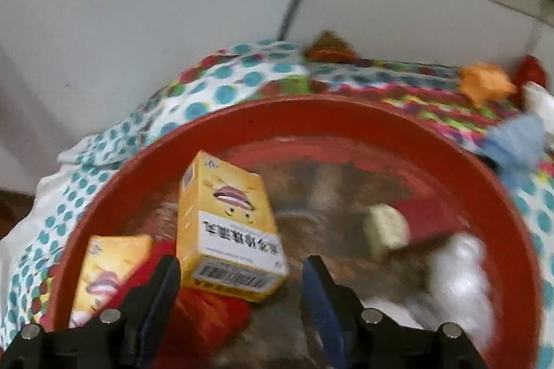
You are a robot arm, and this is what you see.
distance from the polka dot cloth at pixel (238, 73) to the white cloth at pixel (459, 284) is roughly 29 cm
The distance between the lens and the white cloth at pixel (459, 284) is 11 cm.
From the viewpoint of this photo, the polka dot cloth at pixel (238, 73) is 30 cm away.
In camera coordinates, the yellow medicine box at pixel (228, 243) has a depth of 14 cm.
